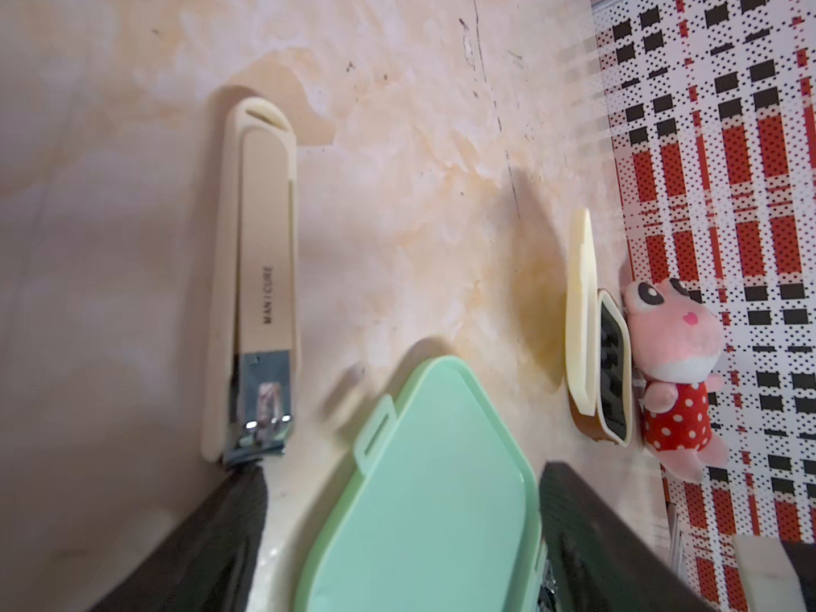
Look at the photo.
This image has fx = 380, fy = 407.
Scanning the image from left to right, is the pink frog toy passed before the lid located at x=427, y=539?
No

Imagine wiping the image blank with a sideways stroke beginning at the left border. Does the pink frog toy vanish ahead of the centre point?
No

Assuming identical actual sizes, which would cover more pixels: the pink frog toy or the lid?
The lid

If a lamp at the camera lit two equally pale objects, which would get less light, the lid or the pink frog toy?
The pink frog toy

For a loop over y counting down from height-1 in top-left-origin pixel coordinates, which is reached first, the lid or the pink frog toy?
The lid

